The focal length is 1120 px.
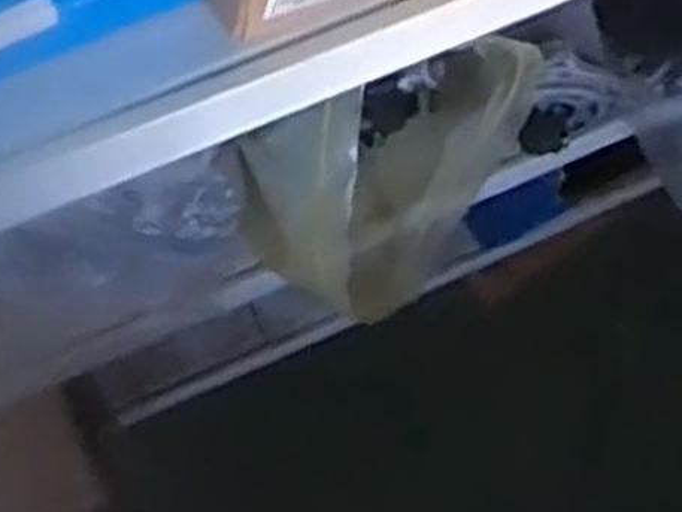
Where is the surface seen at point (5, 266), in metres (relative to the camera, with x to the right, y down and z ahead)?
(-0.207, 0.007, 0.676)

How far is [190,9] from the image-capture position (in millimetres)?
431

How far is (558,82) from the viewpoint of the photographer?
75.6 centimetres

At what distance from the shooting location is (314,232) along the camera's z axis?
2.174 feet

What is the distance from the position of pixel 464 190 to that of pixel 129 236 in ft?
0.758

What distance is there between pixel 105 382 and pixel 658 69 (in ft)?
1.912

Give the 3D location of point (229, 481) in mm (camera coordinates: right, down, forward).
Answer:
(-112, 220, 1127)

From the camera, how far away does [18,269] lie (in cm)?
68.3

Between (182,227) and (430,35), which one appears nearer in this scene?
(430,35)

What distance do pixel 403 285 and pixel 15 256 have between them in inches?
10.69

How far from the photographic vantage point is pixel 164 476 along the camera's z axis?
110.7 cm

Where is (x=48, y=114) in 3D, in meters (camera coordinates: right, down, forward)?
(-0.118, -0.057, 0.440)

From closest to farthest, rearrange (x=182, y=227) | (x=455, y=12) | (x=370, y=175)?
(x=455, y=12) → (x=182, y=227) → (x=370, y=175)

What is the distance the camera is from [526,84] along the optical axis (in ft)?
2.434

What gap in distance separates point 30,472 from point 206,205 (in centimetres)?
33.1

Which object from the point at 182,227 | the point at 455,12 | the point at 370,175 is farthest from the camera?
the point at 370,175

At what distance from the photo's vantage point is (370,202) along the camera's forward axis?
0.824 m

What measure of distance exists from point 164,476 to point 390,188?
1.459 ft

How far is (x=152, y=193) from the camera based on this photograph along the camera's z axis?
2.199 feet

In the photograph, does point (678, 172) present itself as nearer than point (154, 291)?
No

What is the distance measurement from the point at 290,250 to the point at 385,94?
13.0 centimetres

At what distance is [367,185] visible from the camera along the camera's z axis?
2.706ft
